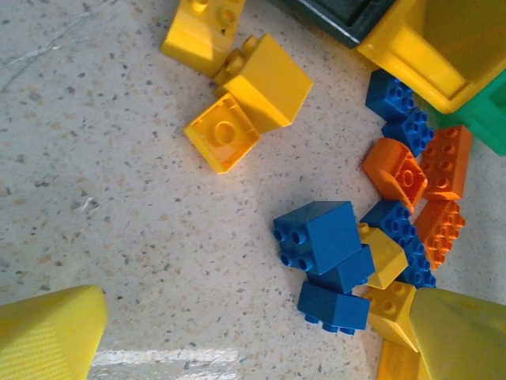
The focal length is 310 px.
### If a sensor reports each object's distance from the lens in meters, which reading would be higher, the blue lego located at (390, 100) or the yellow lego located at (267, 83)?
the blue lego

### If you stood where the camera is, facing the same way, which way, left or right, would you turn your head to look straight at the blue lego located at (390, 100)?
right

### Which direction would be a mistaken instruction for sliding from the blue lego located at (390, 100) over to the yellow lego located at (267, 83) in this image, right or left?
right

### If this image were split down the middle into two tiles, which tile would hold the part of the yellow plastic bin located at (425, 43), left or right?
right

